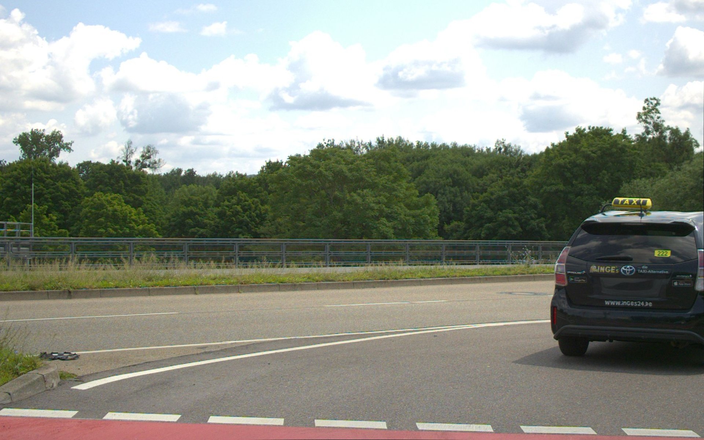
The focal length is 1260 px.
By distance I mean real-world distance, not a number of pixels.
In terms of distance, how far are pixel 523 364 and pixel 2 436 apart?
5.99 metres

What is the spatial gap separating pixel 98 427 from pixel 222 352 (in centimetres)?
438

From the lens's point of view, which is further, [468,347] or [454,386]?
[468,347]

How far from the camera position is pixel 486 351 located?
13.5 metres

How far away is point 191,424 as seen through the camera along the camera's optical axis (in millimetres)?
8579

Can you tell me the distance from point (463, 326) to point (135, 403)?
7807mm

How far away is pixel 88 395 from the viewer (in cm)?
953

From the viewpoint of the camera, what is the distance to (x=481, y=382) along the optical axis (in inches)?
439

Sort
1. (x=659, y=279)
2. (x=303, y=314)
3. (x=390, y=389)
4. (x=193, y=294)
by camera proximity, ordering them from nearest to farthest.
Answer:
(x=390, y=389) → (x=659, y=279) → (x=303, y=314) → (x=193, y=294)

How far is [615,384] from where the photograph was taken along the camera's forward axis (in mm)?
11319

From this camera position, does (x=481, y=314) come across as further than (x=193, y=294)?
No

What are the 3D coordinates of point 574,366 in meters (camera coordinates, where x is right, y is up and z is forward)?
(2.23, -1.49, 12.48)

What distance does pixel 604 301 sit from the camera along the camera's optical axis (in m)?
11.9

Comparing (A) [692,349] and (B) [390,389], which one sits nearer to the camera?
(B) [390,389]

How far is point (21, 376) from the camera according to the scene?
958 cm

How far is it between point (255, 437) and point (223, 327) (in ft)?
24.4

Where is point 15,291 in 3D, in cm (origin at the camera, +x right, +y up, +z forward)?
(-526, -119, 1977)

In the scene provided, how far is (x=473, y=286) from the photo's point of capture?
87.0 feet

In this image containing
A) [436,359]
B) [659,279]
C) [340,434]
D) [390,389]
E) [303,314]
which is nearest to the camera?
[340,434]

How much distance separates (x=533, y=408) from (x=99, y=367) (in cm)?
390

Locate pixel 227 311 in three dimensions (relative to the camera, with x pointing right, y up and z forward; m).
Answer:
(-1.78, -1.39, 18.36)

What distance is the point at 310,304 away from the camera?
2025 cm

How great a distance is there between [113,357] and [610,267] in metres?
4.82
